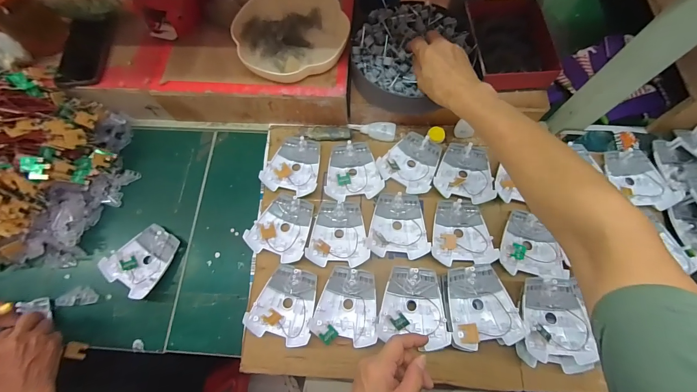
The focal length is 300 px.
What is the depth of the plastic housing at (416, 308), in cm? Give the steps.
Endpoints: (423, 268), (423, 351)
Real size ≈ 12.4 cm
Apparent size = 351 - 268 = 83 px
Distance from the camera = focal length · real size / apparent size = 300 · 12.4 / 83 = 44.8 cm
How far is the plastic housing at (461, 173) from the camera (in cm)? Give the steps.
Endpoints: (433, 178), (493, 178)
Real size ≈ 10.6 cm
Apparent size = 493 - 433 = 60 px
Distance from the camera = focal length · real size / apparent size = 300 · 10.6 / 60 = 53.0 cm
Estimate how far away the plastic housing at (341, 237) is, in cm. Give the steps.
Endpoints: (324, 199), (324, 267)
Real size ≈ 11.4 cm
Apparent size = 267 - 199 = 68 px
Distance from the camera = focal length · real size / apparent size = 300 · 11.4 / 68 = 50.3 cm
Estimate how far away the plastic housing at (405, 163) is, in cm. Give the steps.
Endpoints: (378, 158), (431, 188)
Real size ≈ 10.9 cm
Apparent size = √((431 - 378)² + (188 - 158)²) = 61 px
Distance from the camera = focal length · real size / apparent size = 300 · 10.9 / 61 = 53.6 cm
